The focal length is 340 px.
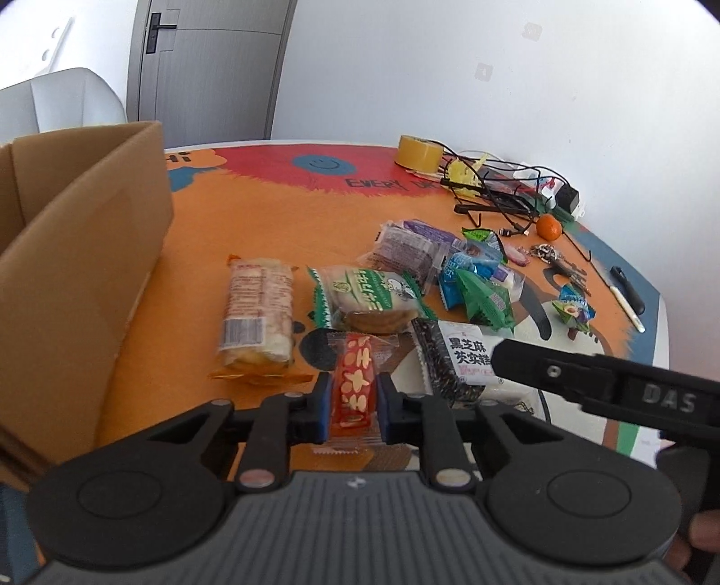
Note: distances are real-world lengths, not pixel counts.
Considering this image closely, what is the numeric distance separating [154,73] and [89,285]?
5.977 feet

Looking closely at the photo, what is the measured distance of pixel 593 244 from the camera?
54.6 centimetres

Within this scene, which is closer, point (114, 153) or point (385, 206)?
point (114, 153)

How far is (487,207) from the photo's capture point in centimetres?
44.9

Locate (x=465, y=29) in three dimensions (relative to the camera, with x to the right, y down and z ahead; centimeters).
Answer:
(32.8, -80.3, 70.7)

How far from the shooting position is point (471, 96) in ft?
2.59

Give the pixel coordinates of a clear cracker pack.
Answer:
(258, 310)

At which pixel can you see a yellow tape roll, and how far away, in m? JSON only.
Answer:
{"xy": [416, 150], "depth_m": 0.515}

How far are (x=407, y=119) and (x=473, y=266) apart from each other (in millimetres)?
968

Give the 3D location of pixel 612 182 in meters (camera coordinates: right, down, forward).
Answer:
(0.584, -0.268, 0.560)

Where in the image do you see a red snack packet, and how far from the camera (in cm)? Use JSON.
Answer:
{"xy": [355, 382], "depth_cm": 13.5}

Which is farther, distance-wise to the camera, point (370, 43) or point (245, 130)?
point (245, 130)

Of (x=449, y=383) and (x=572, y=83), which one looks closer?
(x=449, y=383)

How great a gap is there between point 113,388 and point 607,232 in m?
0.88

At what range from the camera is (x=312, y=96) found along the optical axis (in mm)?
1394

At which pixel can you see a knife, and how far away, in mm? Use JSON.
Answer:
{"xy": [627, 307], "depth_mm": 353}

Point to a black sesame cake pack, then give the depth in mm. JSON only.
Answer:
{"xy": [463, 355], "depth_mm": 175}

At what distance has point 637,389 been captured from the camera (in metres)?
0.08

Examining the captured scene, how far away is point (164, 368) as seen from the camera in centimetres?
15.8

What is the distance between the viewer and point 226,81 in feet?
4.79

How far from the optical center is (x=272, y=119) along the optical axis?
176.0cm

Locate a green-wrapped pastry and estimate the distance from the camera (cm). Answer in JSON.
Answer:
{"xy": [369, 297], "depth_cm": 21.1}

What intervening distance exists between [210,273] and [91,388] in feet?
0.44
